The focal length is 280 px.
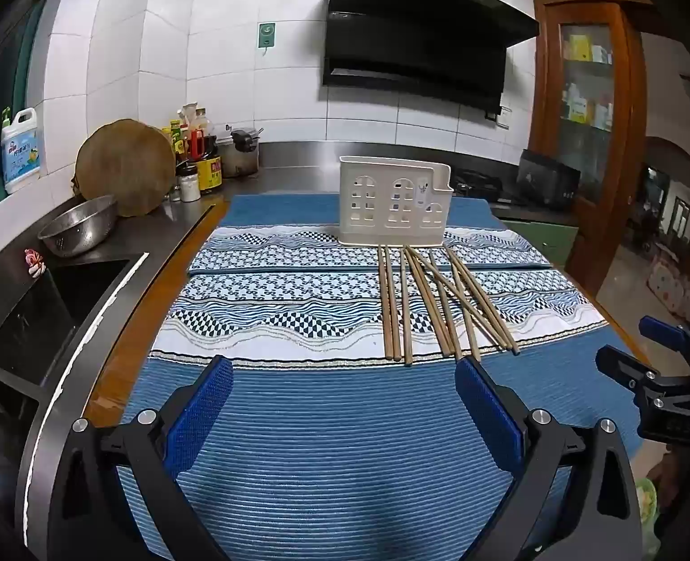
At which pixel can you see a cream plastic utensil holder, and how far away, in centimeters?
(395, 200), 42.5 centimeters

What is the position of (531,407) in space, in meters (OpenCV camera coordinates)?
(0.190, 0.129, 0.212)

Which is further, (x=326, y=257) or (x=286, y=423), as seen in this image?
(x=326, y=257)

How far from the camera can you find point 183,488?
0.140 meters

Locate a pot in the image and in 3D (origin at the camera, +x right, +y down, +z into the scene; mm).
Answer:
[237, 158], at (-405, -462, 918)

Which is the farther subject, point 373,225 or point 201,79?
point 201,79

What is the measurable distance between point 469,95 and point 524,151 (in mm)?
379

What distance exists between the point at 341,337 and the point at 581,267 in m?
1.395

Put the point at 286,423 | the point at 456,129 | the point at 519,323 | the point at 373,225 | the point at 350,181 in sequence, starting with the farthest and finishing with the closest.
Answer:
the point at 456,129 > the point at 373,225 > the point at 350,181 > the point at 519,323 > the point at 286,423

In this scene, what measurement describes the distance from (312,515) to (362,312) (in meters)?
0.231

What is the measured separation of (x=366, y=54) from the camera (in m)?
0.871

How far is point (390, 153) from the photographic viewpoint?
1.191 m

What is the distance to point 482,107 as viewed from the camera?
1.047 meters

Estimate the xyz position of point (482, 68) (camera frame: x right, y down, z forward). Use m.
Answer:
(0.666, -1.020, 0.913)

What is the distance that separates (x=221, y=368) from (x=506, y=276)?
45.5 cm

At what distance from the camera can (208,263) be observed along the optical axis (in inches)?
15.75

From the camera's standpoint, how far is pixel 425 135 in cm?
118.0

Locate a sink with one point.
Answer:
(49, 313)

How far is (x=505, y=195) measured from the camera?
40.69 inches

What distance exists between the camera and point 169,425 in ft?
0.201

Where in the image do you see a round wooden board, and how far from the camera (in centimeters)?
(125, 165), 55.4 centimeters
